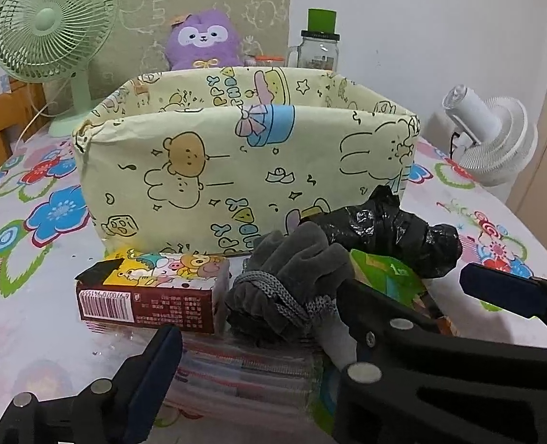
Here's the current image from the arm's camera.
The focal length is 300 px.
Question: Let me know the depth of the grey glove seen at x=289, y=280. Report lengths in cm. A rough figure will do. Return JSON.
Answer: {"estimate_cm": 12}

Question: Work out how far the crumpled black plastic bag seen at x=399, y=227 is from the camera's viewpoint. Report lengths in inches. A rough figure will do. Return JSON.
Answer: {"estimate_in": 6}

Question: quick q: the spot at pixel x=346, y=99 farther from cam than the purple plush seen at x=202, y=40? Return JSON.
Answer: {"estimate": false}

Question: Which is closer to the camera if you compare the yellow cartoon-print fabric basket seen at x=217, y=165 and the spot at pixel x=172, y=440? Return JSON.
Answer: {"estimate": "spot at pixel x=172, y=440"}

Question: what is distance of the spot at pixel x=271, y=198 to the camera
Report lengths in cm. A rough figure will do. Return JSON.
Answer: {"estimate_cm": 17}

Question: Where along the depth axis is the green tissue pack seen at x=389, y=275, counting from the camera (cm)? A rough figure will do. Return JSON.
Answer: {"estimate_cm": 14}

